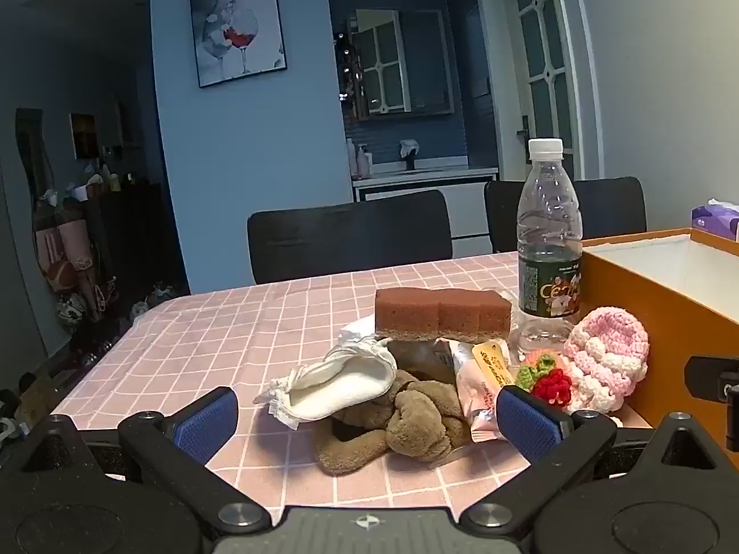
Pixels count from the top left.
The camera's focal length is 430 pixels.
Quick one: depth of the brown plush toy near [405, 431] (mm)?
287
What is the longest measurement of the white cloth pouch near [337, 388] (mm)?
98
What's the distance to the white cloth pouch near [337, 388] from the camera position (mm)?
316
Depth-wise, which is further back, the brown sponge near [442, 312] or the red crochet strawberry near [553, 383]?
brown sponge
